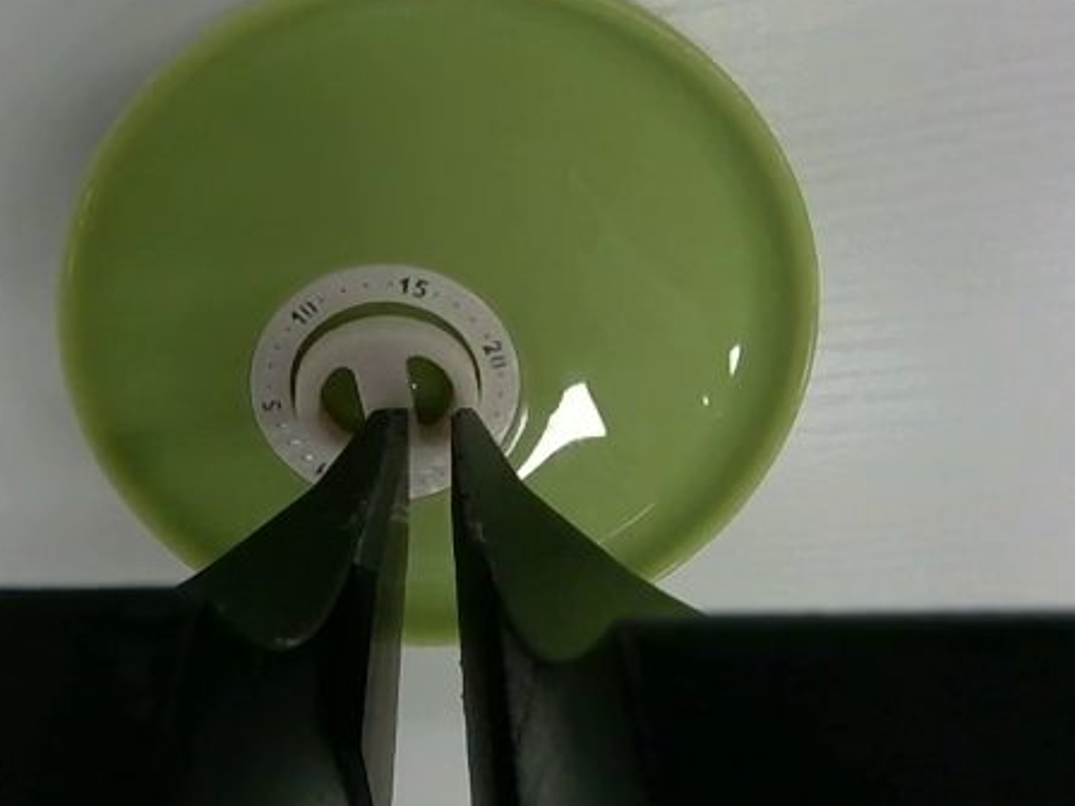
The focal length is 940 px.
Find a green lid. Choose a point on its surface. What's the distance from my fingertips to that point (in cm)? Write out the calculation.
Where the fingertips would meet: at (423, 434), depth ≈ 14.9 cm
Green lid: at (488, 125), depth ≈ 13.7 cm
Forward = object depth - fingertip depth = 13.7 - 14.9 = -1.2 cm
Right of the fingertips ≈ 0.9 cm
Down from the fingertips ≈ -4.6 cm
Total distance = √(forward² + right² + down²) = √((-1.2)² + 0.9² + (-4.6)²) = 4.8 cm
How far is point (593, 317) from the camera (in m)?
0.148
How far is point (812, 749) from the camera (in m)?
0.031
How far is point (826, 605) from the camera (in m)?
0.182
